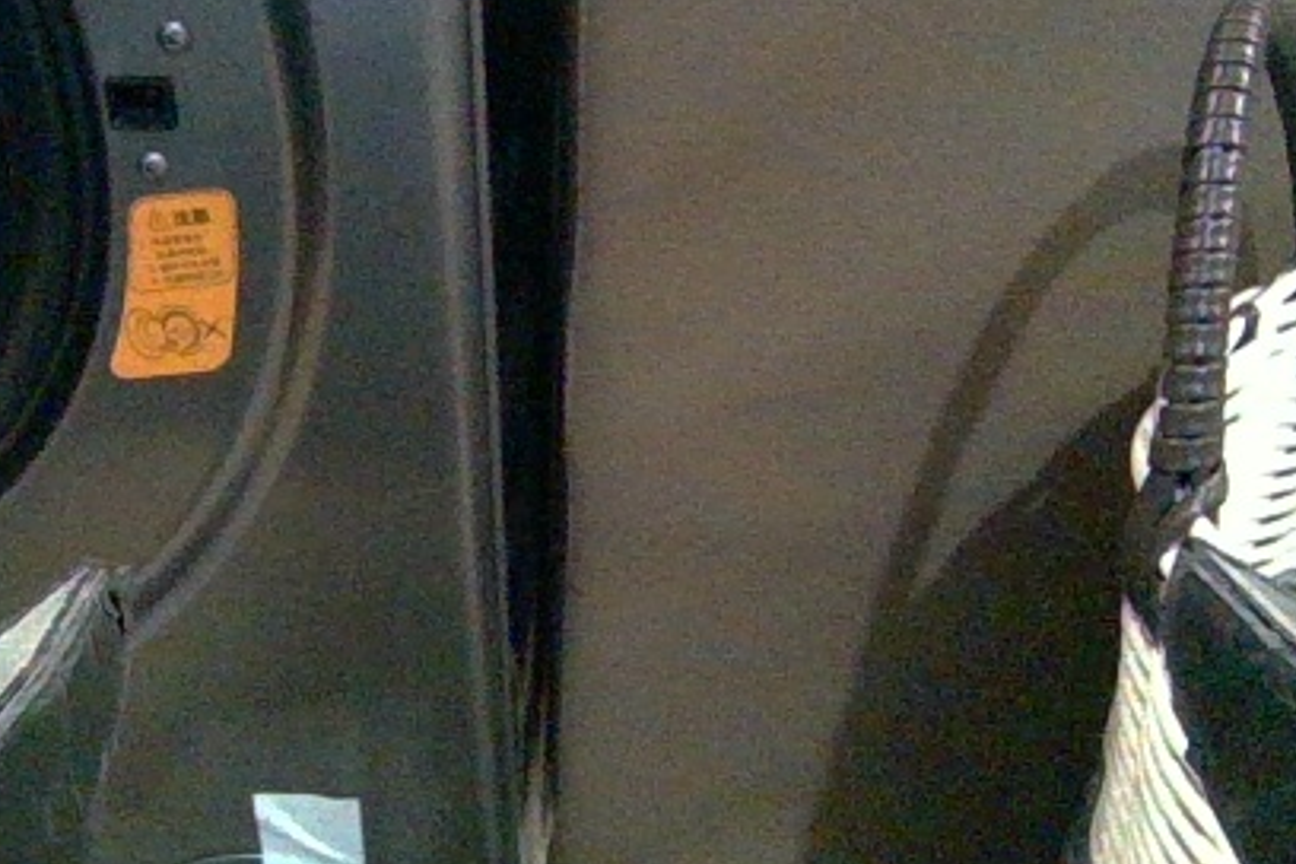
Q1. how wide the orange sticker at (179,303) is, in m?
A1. Just about 0.030 metres.

